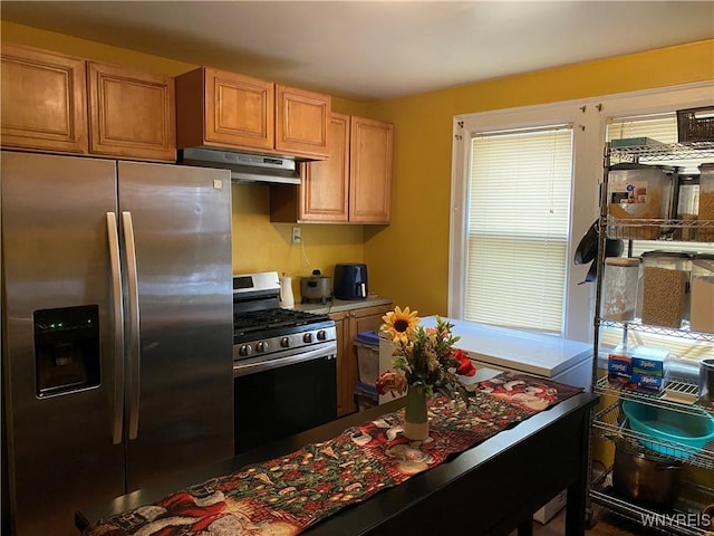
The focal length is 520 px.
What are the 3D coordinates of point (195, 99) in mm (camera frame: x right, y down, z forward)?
(-821, -855, 2662)

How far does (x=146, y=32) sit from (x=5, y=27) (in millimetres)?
640

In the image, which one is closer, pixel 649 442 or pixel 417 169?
pixel 649 442

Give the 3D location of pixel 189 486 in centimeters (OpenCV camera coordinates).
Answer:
(-41, 53, 127)

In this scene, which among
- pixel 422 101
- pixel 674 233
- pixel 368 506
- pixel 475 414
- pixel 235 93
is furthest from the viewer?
pixel 422 101

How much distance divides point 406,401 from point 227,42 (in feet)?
7.03

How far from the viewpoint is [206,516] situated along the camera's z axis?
1110 millimetres

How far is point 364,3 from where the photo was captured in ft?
7.26

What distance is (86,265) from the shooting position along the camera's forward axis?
2.11 meters

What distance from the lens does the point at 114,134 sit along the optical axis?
2.53 meters

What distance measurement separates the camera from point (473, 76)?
3.33 metres

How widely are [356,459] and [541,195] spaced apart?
94.2 inches

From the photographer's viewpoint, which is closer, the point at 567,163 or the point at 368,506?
the point at 368,506

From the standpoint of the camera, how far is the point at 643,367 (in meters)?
2.43

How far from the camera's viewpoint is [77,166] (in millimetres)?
2061

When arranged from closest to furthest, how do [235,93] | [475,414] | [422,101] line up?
1. [475,414]
2. [235,93]
3. [422,101]

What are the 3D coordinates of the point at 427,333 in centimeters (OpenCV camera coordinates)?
(20, 19, 149)

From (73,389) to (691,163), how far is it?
3076mm

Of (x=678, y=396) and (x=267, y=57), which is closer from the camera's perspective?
(x=678, y=396)

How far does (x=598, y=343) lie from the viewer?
2.52m

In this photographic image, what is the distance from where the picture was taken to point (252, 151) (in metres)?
2.92

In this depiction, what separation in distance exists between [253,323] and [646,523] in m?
2.19

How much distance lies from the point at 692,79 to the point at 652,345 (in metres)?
1.39
